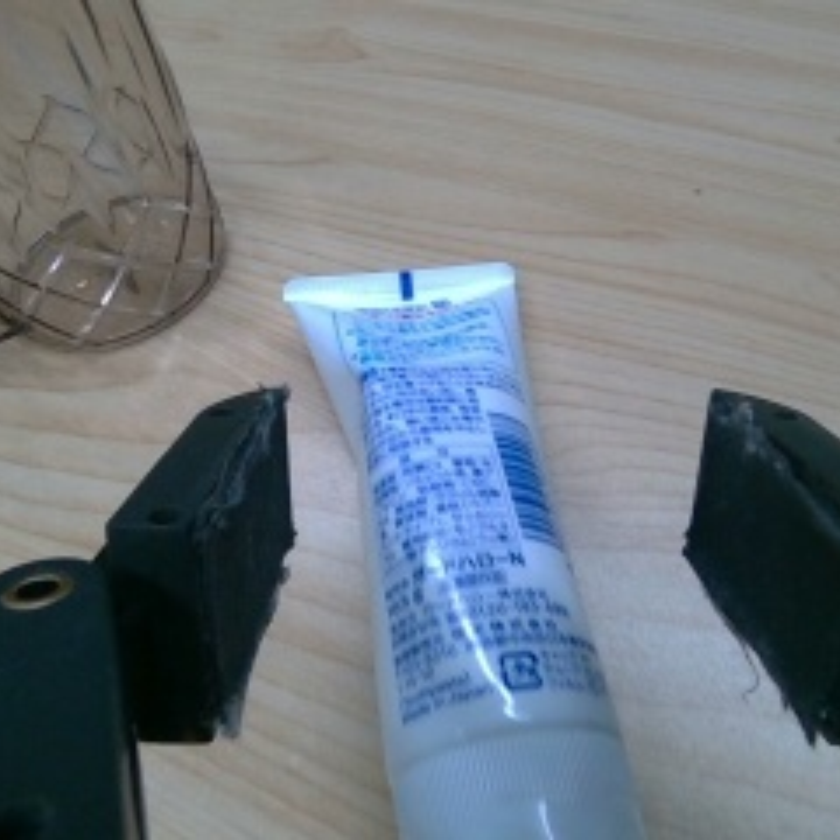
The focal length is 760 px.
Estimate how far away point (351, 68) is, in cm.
28.9
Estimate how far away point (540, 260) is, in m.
0.22
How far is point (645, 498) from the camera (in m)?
0.17
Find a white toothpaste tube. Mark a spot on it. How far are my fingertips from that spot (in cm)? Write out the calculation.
Where the fingertips would meet: pixel (492, 464), depth: about 11.2 cm
White toothpaste tube: pixel (509, 768), depth: about 11.1 cm
Forward = object depth - fingertip depth = 11.1 - 11.2 = -0.1 cm
Right of the fingertips: about 0.2 cm
Down from the fingertips: about 4.5 cm
Distance = sqrt(forward^2 + right^2 + down^2) = sqrt((-0.1)^2 + 0.2^2 + 4.5^2) = 4.5 cm
